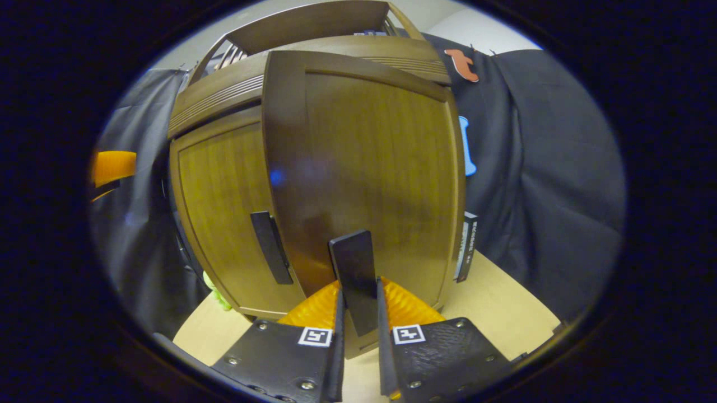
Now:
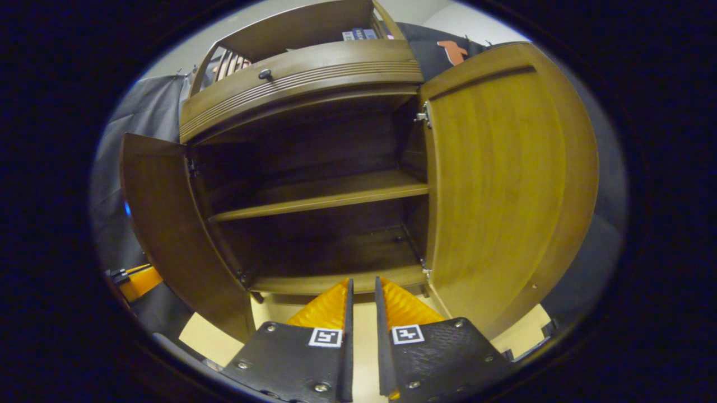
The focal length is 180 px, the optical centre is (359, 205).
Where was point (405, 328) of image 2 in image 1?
on the gripper
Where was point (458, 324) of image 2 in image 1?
on the gripper
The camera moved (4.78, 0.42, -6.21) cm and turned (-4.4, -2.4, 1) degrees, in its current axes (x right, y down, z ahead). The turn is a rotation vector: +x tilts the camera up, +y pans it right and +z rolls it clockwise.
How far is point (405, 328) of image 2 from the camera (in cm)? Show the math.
Same point in image 1: it moves with the camera, so can't triangulate
Depth ≈ 6.4 cm
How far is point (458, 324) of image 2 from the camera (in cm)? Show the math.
Same point in image 1: it moves with the camera, so can't triangulate
Depth ≈ 5.9 cm
